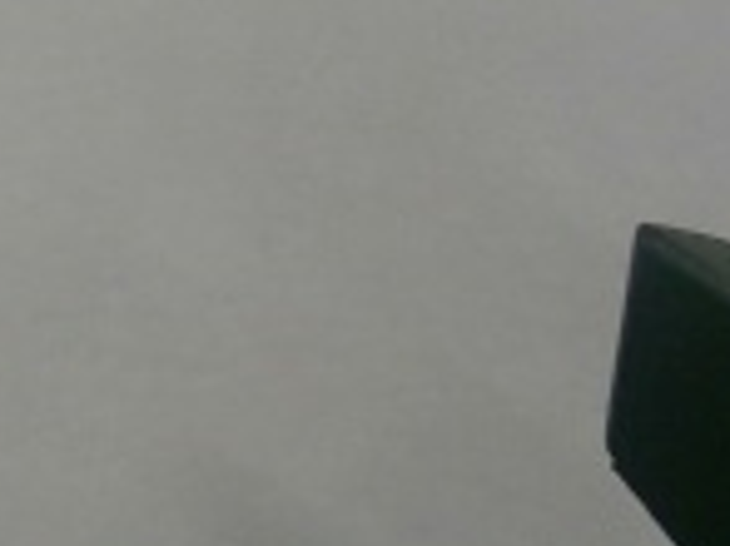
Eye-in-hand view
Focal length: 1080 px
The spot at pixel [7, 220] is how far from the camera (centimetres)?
18.4 centimetres
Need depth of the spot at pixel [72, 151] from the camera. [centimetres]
19.1 centimetres
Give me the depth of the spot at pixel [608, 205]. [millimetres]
192 millimetres
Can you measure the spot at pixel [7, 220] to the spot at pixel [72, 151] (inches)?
0.7 inches
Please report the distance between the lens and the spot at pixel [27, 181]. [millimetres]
188 millimetres
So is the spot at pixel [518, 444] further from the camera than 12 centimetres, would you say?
yes
